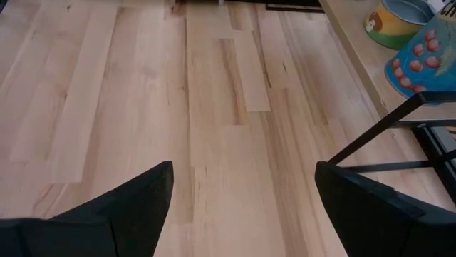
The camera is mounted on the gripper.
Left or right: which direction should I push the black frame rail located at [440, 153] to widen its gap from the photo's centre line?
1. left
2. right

2

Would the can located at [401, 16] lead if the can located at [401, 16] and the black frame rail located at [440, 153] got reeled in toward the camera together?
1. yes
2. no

1

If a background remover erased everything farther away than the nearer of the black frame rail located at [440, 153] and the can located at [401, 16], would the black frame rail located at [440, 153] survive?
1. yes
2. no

2

